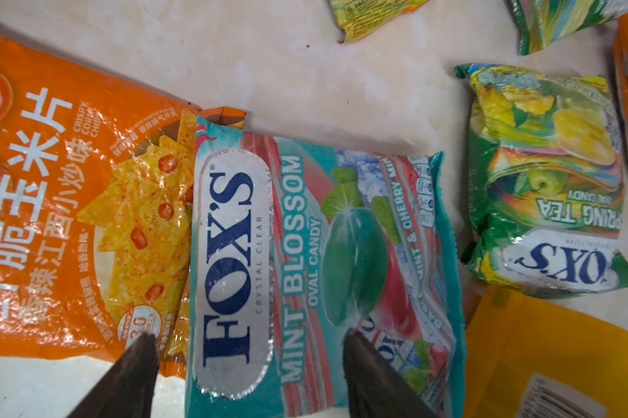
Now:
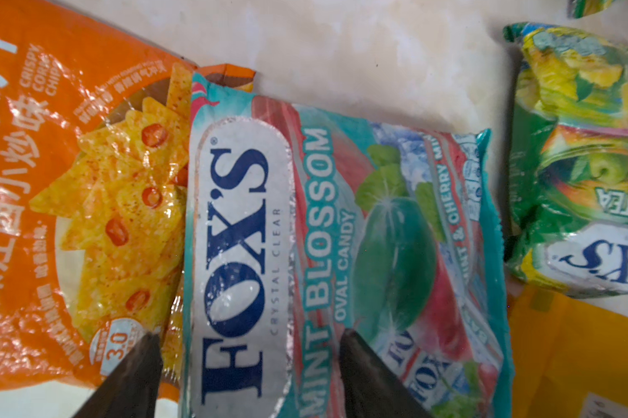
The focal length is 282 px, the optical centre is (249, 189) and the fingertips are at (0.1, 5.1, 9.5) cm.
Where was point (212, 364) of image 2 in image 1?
[211, 335]
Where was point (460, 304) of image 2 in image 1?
[415, 295]
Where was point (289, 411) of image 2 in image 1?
[272, 376]
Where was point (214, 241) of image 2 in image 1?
[212, 242]
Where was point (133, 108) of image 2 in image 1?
[153, 144]
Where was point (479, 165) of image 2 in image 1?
[432, 181]
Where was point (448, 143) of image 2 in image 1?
[402, 164]
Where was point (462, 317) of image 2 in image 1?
[414, 305]
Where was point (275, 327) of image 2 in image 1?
[259, 308]
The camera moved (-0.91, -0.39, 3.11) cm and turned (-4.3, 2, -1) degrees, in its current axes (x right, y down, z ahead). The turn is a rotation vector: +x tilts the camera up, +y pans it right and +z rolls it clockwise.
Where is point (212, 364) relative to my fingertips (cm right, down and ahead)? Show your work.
In image 1: (211, 335)
Lens distortion: small
With the camera's turn undone = (211, 335) rotated by (4.3, -2, 1) degrees = (200, 309)
Shift in y = 309 − 364 = -55 px
Pixels from centre = 309 − 189 = 120 px
Depth = (focal length × move down − pixels from centre × move ahead) / shift = (282 × (-0.39) − 120 × 3.11) / (-55) = (-109.98 − 373.2) / (-55) = -483.18 / (-55) = 8.8 cm
Right of the camera ≈ -1.2 cm
Down from the camera ≈ 5.1 cm
Offset = (right, down, depth) − fingertips = (-1.2, 5.1, 8.8) − (0.1, 5.1, 9.5) = (-1.3, 0.0, -0.7) cm
Between the fingers? yes
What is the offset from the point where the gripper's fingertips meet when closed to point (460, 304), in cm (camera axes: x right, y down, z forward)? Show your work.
In image 1: (415, 295)
Lens distortion: small
With the camera's turn undone = (415, 295) rotated by (4.3, -2, 1) degrees = (397, 272)
Shift in x = 397 − 460 = -63 px
Pixels from centre = 397 − 249 = 148 px
Depth = (focal length × move right − pixels from centre × move ahead) / shift = (282 × (-0.91) − 148 × 3.11) / (-63) = (-256.62 − 460.28) / (-63) = -716.9 / (-63) = 11.4 cm
Right of the camera ≈ 8.6 cm
Down from the camera ≈ 4.4 cm
Offset = (right, down, depth) − fingertips = (8.6, 4.4, 11.4) − (0.1, 5.1, 9.5) = (8.5, -0.7, 1.9) cm
Between the fingers? no
